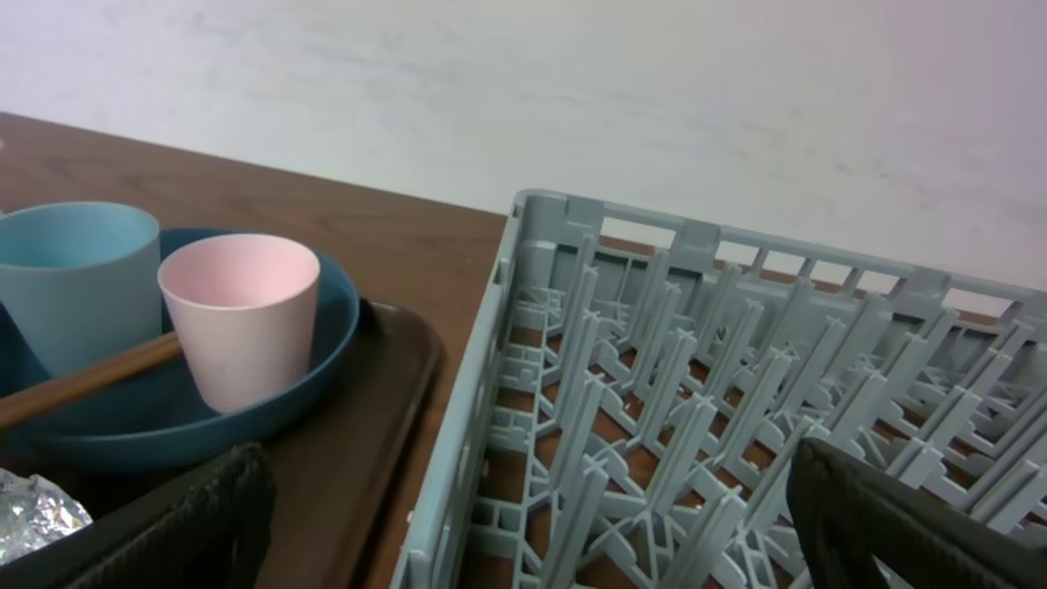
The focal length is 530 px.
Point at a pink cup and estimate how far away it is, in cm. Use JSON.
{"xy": [241, 311], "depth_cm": 24.4}
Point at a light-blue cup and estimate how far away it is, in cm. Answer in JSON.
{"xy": [74, 280], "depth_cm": 24.9}
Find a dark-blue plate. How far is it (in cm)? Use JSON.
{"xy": [336, 319], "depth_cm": 33.4}
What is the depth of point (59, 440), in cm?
21.6
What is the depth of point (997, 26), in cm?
47.4
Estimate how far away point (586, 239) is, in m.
0.394
